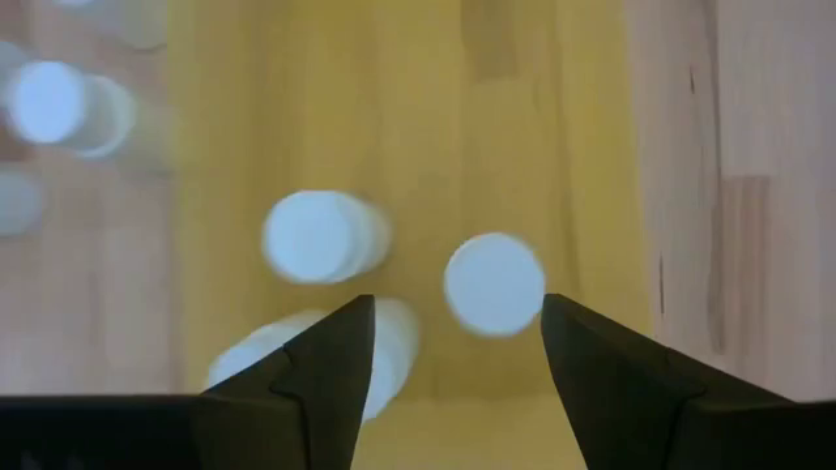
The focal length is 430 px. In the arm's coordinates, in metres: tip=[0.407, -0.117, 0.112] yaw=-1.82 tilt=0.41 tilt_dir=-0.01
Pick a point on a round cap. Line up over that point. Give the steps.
Round cap: at (494, 278)
Spot straight below the gripper: (461, 291)
Error right in the image ≈ 0.012 m
Error up in the image ≈ 0.005 m
Image right, in the arm's axes = (cos(yaw), sin(yaw)) = (cos(-1.82), sin(-1.82)) = (-0.247, -0.969)
Image up, in the arm's axes = (-sin(yaw), cos(yaw)) = (0.969, -0.247)
Move = error right × image right + error up × image up = 0.012 × (-0.247, -0.969) + 0.005 × (0.969, -0.247) = (0.002, -0.013) m
Target = tip + move = (0.407, -0.117) + (0.002, -0.013) = (0.409, -0.130) m
Distance to move = √(0.002² + (-0.013)²) = 0.013 m
Lined up before the move (within 0.02 m)? 0.013 < 0.02, so yes
